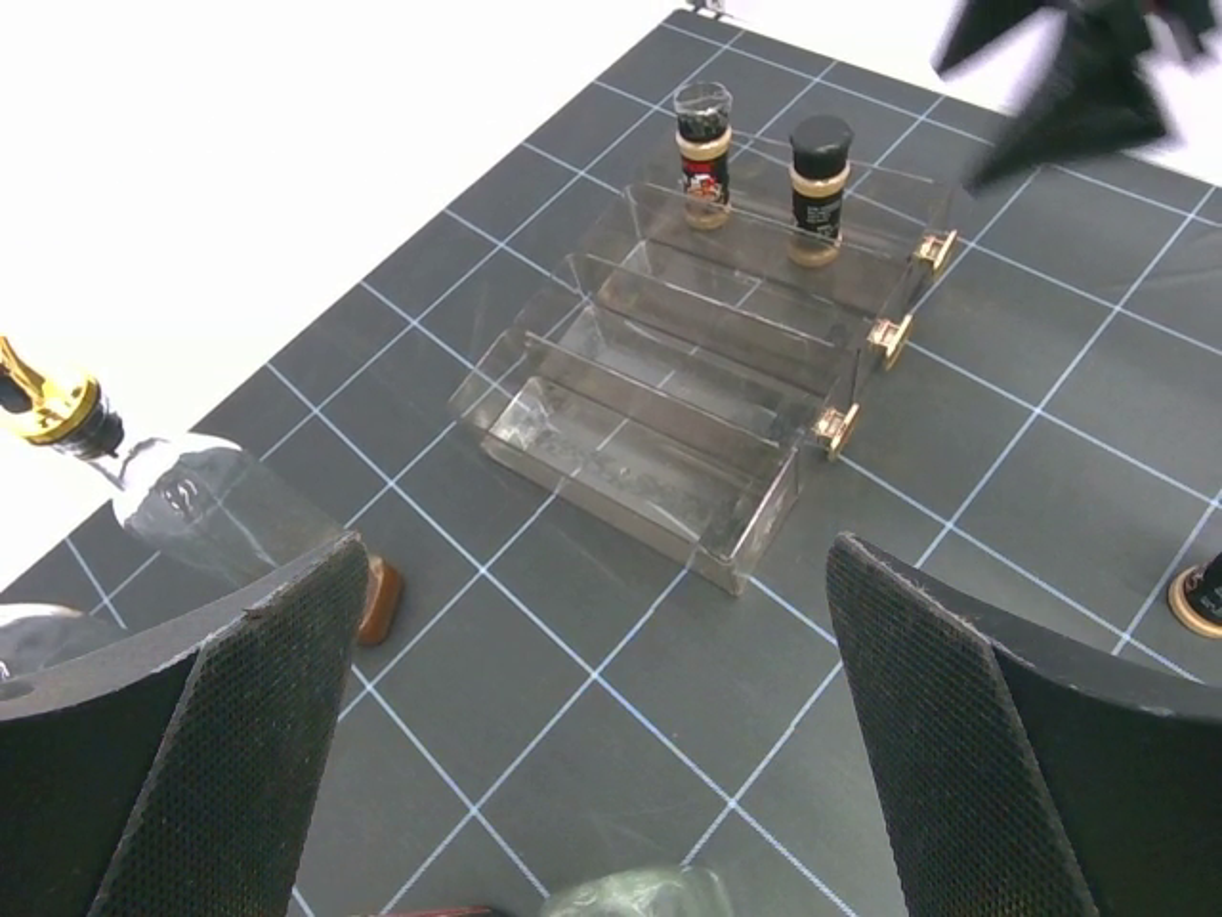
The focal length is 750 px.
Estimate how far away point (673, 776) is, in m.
0.425
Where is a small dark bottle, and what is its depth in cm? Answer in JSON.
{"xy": [1194, 597], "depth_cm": 39.7}
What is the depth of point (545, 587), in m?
0.496
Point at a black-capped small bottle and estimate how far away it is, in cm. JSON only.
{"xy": [821, 142], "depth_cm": 49.4}
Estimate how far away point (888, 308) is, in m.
0.494
